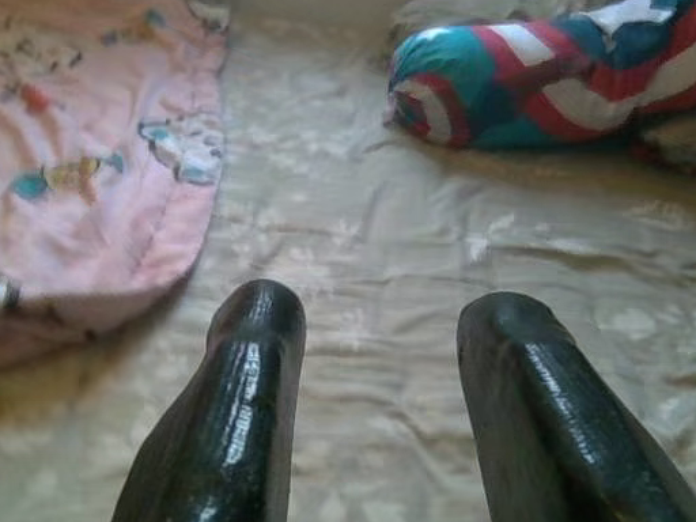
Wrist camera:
Looking from the camera, how much further away is the spot at pixel (216, 98) than the spot at pixel (152, 154)? Answer: 0.169m
depth from camera for the spot at pixel (522, 151) Answer: 0.987m
Straight-line distance, the spot at pixel (472, 321) to the spot at pixel (475, 413)? Answer: 0.016m
delta depth the spot at pixel (472, 101) vs the spot at pixel (472, 321)? Answer: 0.792m
Say how far the spot at pixel (472, 101) is from the spot at pixel (619, 180). Answer: 0.310m
Based on this photo, what's the distance between the spot at pixel (216, 98) and the spot at pixel (152, 154)? Answer: 0.214m
